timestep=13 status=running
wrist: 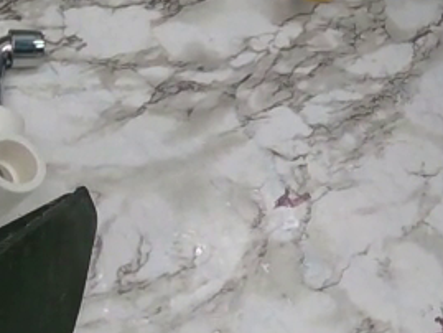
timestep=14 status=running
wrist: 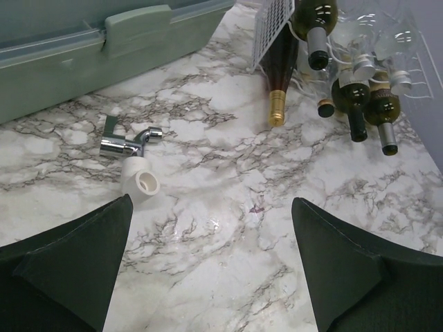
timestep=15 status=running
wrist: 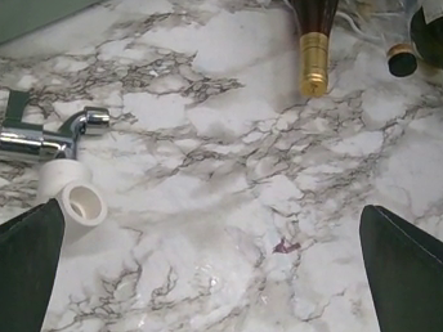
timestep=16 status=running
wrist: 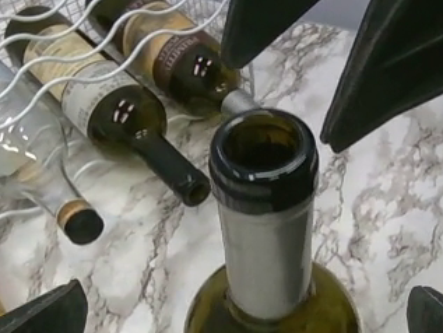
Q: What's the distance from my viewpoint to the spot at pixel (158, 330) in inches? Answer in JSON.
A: {"value_in": 16.6}
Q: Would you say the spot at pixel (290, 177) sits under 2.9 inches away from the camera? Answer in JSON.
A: {"value": false}
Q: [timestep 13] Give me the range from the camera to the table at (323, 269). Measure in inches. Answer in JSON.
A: {"value_in": 16.5}
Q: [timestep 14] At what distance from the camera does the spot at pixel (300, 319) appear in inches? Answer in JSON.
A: {"value_in": 14.8}
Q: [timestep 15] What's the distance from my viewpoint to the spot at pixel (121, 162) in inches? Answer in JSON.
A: {"value_in": 16.3}
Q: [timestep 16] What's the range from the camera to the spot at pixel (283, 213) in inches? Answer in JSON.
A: {"value_in": 5.5}
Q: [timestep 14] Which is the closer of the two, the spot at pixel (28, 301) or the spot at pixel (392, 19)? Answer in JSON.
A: {"value": "spot at pixel (28, 301)"}
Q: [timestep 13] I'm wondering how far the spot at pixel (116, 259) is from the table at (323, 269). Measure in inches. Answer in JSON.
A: {"value_in": 5.2}
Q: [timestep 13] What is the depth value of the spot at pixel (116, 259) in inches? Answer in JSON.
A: {"value_in": 15.0}
